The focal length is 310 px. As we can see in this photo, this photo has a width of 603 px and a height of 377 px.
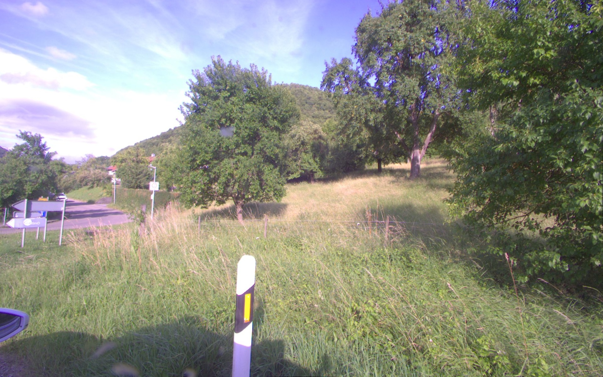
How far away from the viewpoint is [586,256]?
4307 millimetres

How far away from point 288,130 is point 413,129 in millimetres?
15090

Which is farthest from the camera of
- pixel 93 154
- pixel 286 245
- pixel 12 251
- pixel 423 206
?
pixel 93 154

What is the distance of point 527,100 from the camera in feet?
15.5

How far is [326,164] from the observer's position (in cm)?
3519

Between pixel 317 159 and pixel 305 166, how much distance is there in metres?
1.55

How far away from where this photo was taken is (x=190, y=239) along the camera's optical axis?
28.4 ft

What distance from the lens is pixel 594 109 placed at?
2.98m

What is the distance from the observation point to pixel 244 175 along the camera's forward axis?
40.4 ft

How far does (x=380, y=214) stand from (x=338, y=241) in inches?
223

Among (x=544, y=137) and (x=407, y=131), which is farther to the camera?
(x=407, y=131)

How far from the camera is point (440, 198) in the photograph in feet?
53.4

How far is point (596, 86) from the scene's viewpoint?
11.3 ft

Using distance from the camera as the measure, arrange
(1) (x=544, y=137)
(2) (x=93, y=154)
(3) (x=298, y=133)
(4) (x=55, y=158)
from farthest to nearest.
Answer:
(2) (x=93, y=154)
(3) (x=298, y=133)
(4) (x=55, y=158)
(1) (x=544, y=137)

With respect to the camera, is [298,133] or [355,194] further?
[298,133]

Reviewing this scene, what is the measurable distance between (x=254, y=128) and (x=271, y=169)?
3.17 m

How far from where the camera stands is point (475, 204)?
15.4ft

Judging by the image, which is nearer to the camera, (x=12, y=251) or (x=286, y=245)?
(x=286, y=245)

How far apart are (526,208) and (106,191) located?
197 feet

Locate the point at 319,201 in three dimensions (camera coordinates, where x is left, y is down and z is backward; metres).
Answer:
(-1.28, 0.53, -22.92)

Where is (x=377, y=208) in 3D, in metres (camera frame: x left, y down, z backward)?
(-4.08, 0.75, -16.56)

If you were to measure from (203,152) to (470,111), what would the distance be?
32.3 feet

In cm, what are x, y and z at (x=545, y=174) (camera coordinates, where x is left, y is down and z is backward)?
(-365, -28, -462)
